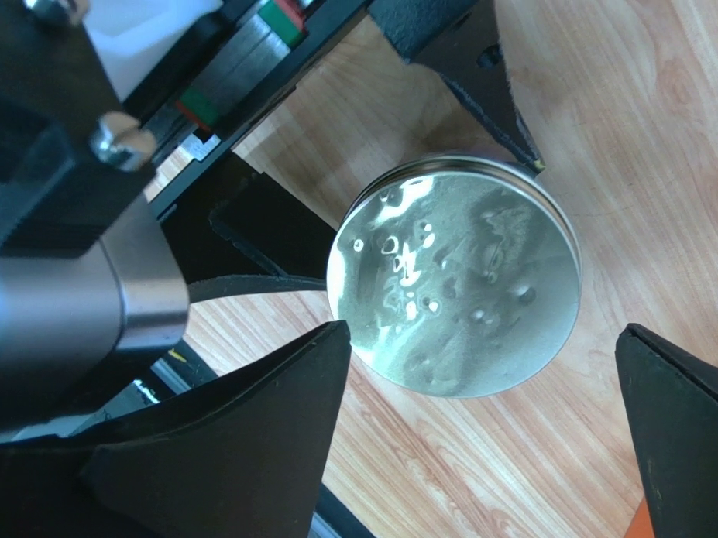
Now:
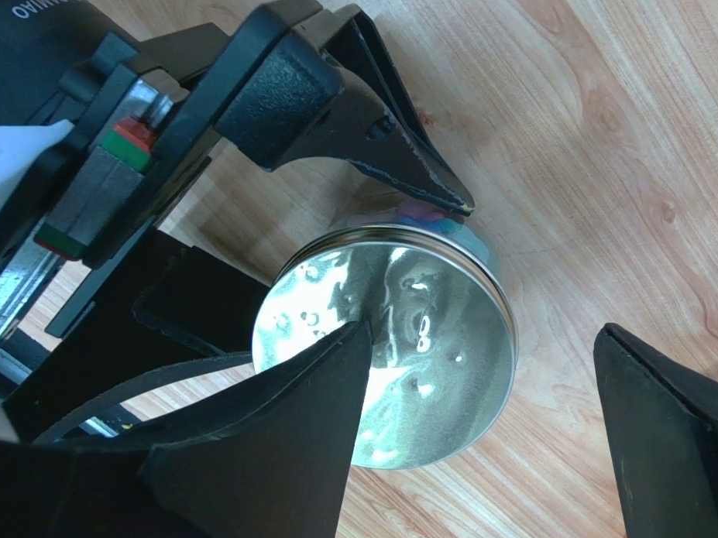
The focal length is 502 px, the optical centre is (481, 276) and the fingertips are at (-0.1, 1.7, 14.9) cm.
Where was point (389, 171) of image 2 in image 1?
[483, 107]
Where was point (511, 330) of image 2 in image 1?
[579, 277]
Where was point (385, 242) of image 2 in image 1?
[469, 173]
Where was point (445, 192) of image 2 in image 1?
[525, 142]
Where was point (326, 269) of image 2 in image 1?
[406, 196]
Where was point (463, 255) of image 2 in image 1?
[544, 197]
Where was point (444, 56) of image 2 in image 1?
[530, 12]
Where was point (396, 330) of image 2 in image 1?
[469, 263]
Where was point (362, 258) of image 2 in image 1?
[444, 187]
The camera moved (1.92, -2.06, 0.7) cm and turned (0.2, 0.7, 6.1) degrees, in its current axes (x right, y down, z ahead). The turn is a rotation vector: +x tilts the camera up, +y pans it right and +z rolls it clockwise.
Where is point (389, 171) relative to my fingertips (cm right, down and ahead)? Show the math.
In image 1: (483, 107)
Lens distortion: small
Without the rotation = (483, 107) rotated by (-0.2, -0.7, -6.1) degrees = (459, 110)
Disparity in x = 459 − 389 = 70 px
Pixels from centre = 459 − 481 = -22 px
Depth = (focal length × move right − pixels from centre × move ahead) ÷ disparity = (502 × 1.92 − (-22) × 0.7) ÷ 70 = (963.84 − (-15.4)) ÷ 70 = 979.24 ÷ 70 = 14.0 cm
Right of the camera = (x − centre x) × depth ÷ focal length = (389 − 481) × 14.0 ÷ 502 = -2.6 cm
Down from the camera = (y − centre y) × depth ÷ focal length = (171 − 276) × 14.0 ÷ 502 = -2.9 cm
From the fingertips = (right, down, depth) − fingertips = (-2.6, -2.9, 14.0) − (-0.1, 1.7, 14.9) = (-2.5, -4.6, -0.9) cm
Between the fingers? no
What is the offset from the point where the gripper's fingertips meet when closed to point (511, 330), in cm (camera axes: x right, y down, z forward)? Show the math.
In image 1: (579, 277)
Lens distortion: small
Without the rotation = (579, 277) rotated by (-0.2, -0.7, -6.1) degrees = (572, 269)
Disparity in x = 572 − 511 = 61 px
Pixels from centre = 572 − 481 = 91 px
Depth = (focal length × move right − pixels from centre × move ahead) ÷ disparity = (502 × 1.92 − 91 × 0.7) ÷ 61 = (963.84 − 63.7) ÷ 61 = 900.14 ÷ 61 = 14.8 cm
Right of the camera = (x − centre x) × depth ÷ focal length = (511 − 481) × 14.8 ÷ 502 = 0.9 cm
Down from the camera = (y − centre y) × depth ÷ focal length = (330 − 276) × 14.8 ÷ 502 = 1.6 cm
From the fingertips = (right, down, depth) − fingertips = (0.9, 1.6, 14.8) − (-0.1, 1.7, 14.9) = (1.0, -0.1, -0.1) cm
Between the fingers? yes
